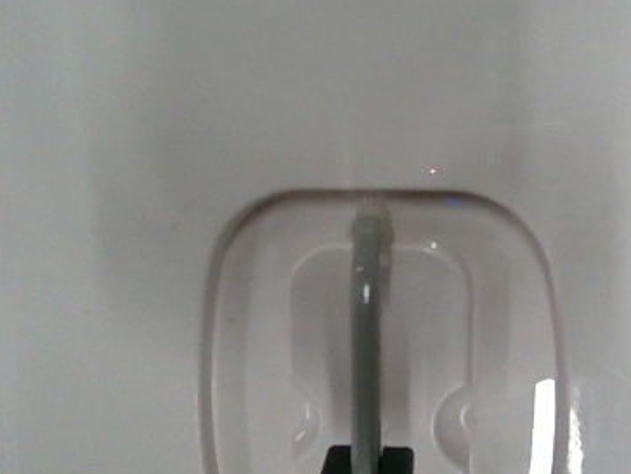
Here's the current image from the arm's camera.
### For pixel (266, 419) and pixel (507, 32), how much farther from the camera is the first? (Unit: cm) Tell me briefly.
Pixel (266, 419) is more remote from the camera than pixel (507, 32) by 3.2 cm.

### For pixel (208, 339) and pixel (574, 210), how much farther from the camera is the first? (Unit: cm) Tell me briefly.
Pixel (208, 339) is more remote from the camera than pixel (574, 210) by 3.0 cm.

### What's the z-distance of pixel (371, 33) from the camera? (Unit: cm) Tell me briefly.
Looking through the camera, pixel (371, 33) is about 16.3 cm away.

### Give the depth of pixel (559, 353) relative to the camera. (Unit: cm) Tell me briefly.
Pixel (559, 353) appears at a camera distance of 16.4 cm.

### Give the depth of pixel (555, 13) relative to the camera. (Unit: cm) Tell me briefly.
Measured from the camera, pixel (555, 13) is 15.1 cm away.

